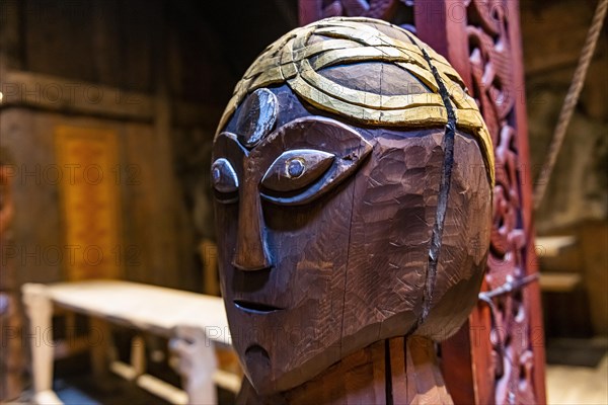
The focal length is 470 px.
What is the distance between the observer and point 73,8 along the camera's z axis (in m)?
2.32

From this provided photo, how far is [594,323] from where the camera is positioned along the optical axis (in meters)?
2.48

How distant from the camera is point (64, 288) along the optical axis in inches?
96.4

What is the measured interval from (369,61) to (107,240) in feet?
8.55

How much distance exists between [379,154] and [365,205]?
6cm

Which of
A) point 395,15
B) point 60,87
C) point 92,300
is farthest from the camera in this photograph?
point 60,87

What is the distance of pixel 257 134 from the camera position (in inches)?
23.8

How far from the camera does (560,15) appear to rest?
7.71ft

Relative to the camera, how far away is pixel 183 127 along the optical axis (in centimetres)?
326

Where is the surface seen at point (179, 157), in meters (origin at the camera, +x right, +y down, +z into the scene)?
(-0.86, -0.31, 3.25)

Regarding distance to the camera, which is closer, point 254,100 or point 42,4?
point 254,100

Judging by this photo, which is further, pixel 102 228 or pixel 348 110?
pixel 102 228

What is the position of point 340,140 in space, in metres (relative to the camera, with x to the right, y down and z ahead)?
(0.04, -0.08, 0.57)

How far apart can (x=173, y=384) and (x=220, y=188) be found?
225 cm

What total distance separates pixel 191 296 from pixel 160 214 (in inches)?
46.1

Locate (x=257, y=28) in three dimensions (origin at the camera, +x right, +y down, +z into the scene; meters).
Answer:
(-0.22, -0.85, 2.28)

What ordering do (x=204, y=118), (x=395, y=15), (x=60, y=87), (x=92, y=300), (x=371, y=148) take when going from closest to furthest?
1. (x=371, y=148)
2. (x=395, y=15)
3. (x=92, y=300)
4. (x=60, y=87)
5. (x=204, y=118)

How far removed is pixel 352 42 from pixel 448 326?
418 mm

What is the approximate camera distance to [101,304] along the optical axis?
2.00m

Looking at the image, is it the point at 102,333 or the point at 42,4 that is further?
the point at 102,333

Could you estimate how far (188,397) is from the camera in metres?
1.39

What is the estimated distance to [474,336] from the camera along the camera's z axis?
32.0 inches

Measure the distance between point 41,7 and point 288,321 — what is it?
2.41 meters
